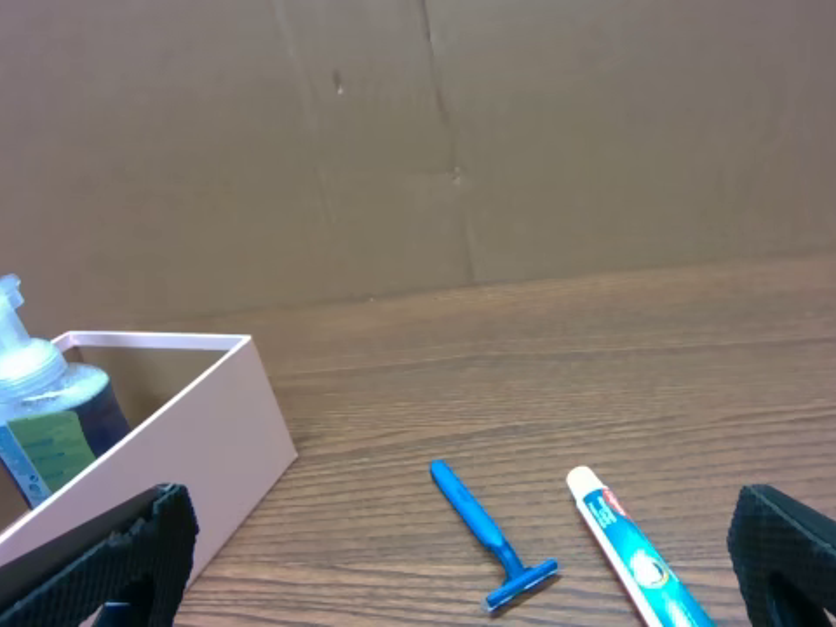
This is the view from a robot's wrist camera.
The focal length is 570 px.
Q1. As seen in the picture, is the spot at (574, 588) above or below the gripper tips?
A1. Below

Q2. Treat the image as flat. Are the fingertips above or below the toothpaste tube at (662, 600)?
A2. Above

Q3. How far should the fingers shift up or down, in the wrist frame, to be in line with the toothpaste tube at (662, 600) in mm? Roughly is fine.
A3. 150 millimeters down

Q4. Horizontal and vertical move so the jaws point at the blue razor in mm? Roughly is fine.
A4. 34 millimeters to the right, 168 millimeters down

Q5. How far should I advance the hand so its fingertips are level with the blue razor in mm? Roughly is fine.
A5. 130 millimeters

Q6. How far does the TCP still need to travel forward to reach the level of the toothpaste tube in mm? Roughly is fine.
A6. 103 millimeters

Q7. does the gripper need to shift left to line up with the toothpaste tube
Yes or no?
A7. No

